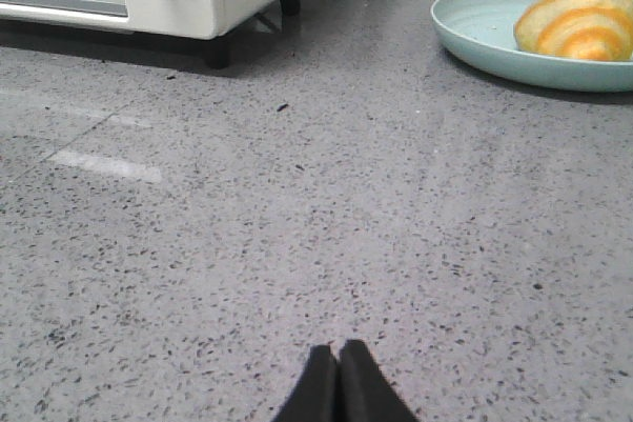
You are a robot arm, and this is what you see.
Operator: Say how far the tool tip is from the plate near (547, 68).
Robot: 10.9 in
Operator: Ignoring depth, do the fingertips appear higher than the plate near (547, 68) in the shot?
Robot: no
